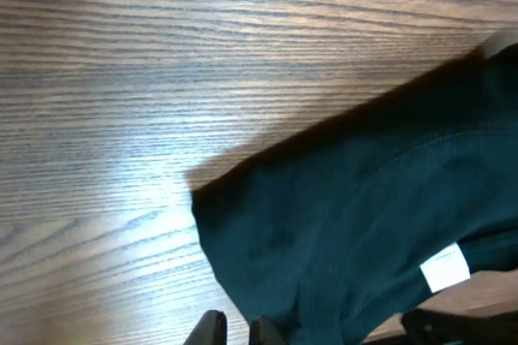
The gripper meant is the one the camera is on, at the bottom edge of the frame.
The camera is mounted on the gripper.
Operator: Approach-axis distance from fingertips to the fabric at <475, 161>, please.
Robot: Close to 12.4 cm.
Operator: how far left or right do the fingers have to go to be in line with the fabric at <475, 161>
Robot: About 12.7 cm to the right.
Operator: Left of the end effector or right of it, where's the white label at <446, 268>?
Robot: Right, no doubt.
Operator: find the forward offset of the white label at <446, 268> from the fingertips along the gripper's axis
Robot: 12.5 cm ahead.
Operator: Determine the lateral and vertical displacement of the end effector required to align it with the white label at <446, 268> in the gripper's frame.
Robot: Go 12.8 cm to the right and 7.6 cm down.
